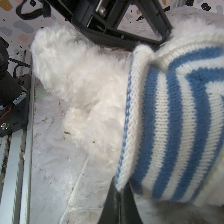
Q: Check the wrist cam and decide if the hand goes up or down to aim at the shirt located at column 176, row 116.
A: Up
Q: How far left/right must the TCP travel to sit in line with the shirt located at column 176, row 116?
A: Right 32 millimetres
